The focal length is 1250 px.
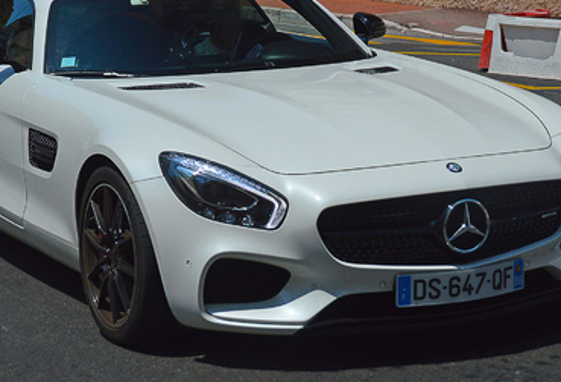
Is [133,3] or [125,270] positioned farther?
[133,3]

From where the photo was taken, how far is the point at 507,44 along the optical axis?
13.7 metres

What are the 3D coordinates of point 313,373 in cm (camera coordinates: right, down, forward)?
(11, 60, 411)

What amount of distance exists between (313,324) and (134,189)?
0.76 metres

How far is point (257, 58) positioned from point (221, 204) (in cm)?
150

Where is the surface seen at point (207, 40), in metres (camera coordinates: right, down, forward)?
(-0.31, -0.65, 5.38)

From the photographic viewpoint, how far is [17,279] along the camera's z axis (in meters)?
5.36

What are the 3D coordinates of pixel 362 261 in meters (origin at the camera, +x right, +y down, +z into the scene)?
(0.26, 0.23, 4.03)

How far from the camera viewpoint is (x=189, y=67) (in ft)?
17.0

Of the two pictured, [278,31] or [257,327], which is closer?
[257,327]

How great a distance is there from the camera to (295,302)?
4.02 m

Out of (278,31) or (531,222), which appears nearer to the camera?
(531,222)

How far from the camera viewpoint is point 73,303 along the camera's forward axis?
16.3ft

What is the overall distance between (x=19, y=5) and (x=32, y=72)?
676 mm

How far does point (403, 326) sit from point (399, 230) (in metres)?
0.32

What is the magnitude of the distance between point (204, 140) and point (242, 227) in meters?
0.38

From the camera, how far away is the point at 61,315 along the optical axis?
4798 millimetres

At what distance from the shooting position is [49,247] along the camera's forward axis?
16.3 feet

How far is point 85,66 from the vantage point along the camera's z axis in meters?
5.16

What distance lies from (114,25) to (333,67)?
0.95m

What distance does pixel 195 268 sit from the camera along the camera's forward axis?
4048 mm
